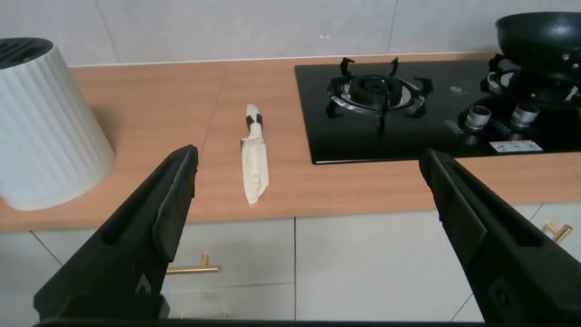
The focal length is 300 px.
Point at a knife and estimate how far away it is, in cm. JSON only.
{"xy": [256, 163], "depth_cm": 45.9}
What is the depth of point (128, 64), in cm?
77.5
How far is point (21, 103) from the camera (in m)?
0.350
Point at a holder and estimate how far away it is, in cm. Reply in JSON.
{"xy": [45, 123], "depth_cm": 37.8}
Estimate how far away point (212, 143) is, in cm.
51.6
